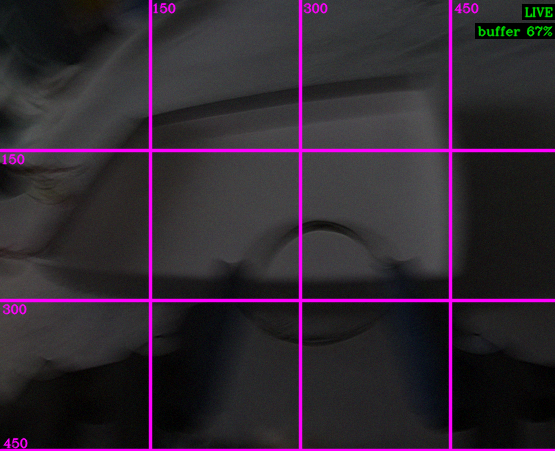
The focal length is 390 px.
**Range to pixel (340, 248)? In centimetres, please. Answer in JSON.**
{"estimate_cm": 22.9}

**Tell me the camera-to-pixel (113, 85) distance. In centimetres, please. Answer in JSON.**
{"estimate_cm": 57.0}

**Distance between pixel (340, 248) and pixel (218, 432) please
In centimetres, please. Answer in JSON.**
{"estimate_cm": 12.6}

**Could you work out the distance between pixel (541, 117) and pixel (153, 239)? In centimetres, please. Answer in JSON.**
{"estimate_cm": 32.5}

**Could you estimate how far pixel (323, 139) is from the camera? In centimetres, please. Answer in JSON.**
{"estimate_cm": 30.7}

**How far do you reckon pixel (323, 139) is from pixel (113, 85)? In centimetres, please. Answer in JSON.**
{"estimate_cm": 43.8}

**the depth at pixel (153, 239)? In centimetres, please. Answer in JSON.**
{"estimate_cm": 28.7}

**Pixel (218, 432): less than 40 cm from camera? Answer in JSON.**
{"estimate": true}

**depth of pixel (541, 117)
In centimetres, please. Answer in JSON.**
{"estimate_cm": 25.2}

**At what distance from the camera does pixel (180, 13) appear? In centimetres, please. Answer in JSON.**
{"estimate_cm": 73.6}

